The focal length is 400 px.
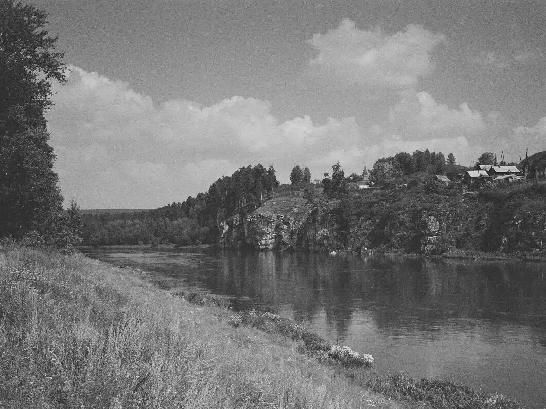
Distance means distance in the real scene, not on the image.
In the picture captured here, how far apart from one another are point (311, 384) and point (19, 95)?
20.2m

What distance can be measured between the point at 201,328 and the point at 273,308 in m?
19.0

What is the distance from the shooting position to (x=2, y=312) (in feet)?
27.6

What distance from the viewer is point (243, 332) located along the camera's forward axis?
21452mm

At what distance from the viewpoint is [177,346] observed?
9.14 metres

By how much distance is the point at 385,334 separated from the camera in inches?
1049

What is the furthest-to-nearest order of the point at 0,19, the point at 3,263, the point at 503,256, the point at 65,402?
the point at 503,256, the point at 0,19, the point at 3,263, the point at 65,402

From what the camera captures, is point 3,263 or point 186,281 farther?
point 186,281

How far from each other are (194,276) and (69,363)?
51686 mm

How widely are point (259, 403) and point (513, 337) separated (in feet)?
80.3

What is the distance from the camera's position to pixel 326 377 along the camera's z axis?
1420 centimetres

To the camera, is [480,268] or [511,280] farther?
[480,268]

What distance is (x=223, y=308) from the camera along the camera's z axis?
31164 mm

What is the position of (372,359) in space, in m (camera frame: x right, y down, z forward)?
(4.92, 7.66, 19.81)

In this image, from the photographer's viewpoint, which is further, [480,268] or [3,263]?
[480,268]

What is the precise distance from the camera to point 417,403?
47.4ft

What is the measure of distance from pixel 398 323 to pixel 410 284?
20445 mm

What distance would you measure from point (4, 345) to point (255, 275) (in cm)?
5526

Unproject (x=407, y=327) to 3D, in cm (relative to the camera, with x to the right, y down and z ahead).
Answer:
(955, 869, 2846)

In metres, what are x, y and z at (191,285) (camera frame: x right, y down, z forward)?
(-9.40, 9.46, 47.05)

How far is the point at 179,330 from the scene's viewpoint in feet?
36.3

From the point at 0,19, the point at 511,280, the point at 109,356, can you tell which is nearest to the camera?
the point at 109,356

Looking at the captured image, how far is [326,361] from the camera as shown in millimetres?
18739
